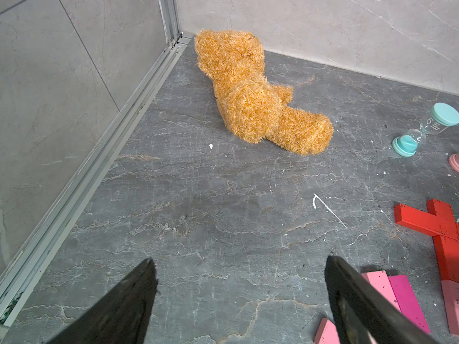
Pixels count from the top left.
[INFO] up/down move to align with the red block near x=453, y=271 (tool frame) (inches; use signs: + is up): -6.6
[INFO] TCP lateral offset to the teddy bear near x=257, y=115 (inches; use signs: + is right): +0.7
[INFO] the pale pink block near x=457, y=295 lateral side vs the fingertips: right
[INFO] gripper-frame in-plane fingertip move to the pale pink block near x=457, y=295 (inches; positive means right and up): +11.4, -7.2
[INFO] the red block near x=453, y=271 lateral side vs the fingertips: right
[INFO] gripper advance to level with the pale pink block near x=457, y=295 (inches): 3.8
